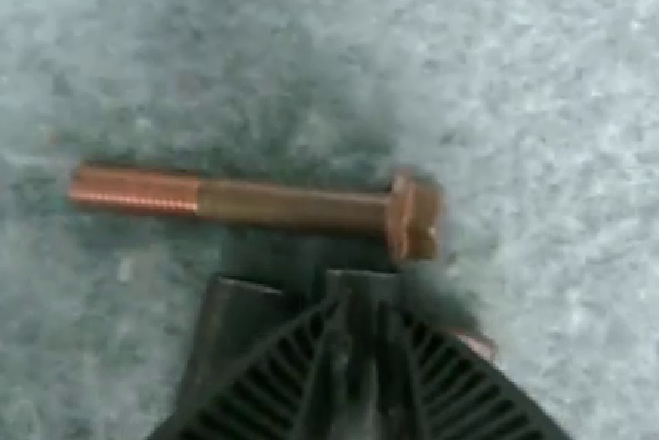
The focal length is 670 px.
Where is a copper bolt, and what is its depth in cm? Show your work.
Location: (255, 200)
Edges: (89, 208), (439, 217)
Size in pixels = √((439 − 89)² + (217 − 208)²) = 350 px
Real size ≈ 6.5 cm
Depth = focal length × real size ÷ size in pixels = 670 × 6.5 ÷ 350 = 12.4 cm
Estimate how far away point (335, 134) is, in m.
0.133
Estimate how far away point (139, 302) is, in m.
0.129
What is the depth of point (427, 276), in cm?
13.1
